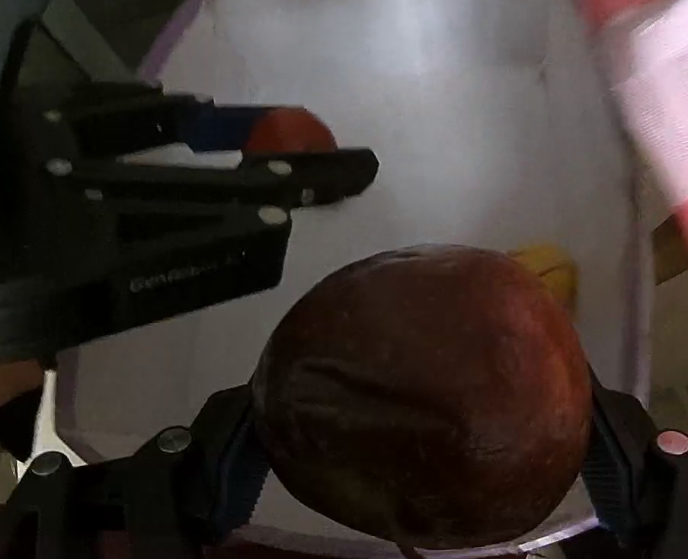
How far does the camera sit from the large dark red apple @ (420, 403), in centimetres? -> 7.1 centimetres
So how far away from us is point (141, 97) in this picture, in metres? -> 0.167 metres
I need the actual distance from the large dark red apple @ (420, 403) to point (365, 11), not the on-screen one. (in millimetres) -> 299 millimetres
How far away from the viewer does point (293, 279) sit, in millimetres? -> 301 millimetres
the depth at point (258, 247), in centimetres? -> 10.5 centimetres
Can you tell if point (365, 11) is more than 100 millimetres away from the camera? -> Yes
